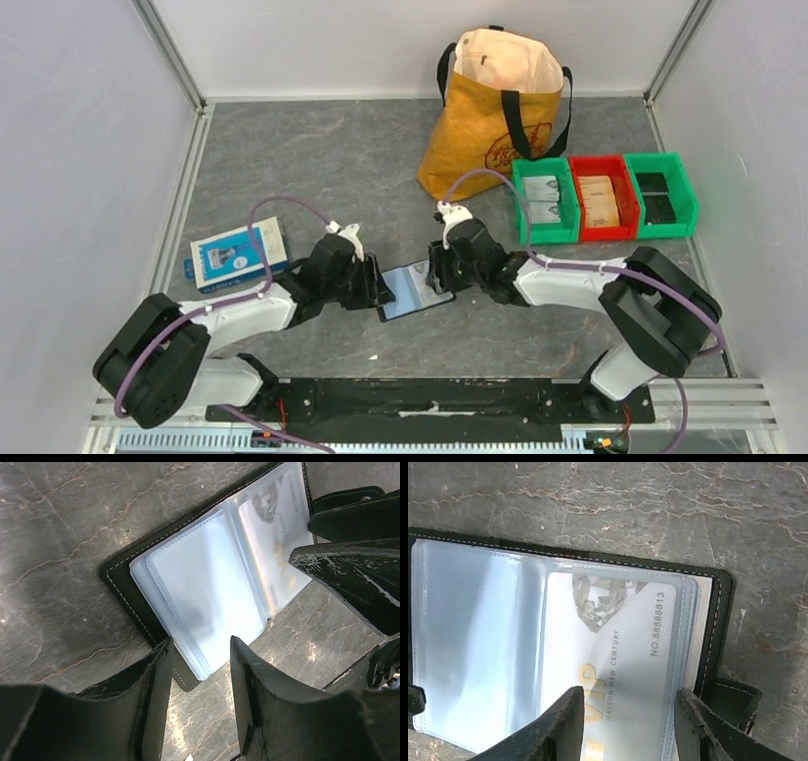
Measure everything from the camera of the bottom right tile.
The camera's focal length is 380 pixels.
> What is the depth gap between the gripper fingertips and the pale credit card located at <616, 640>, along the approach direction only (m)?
0.020 meters
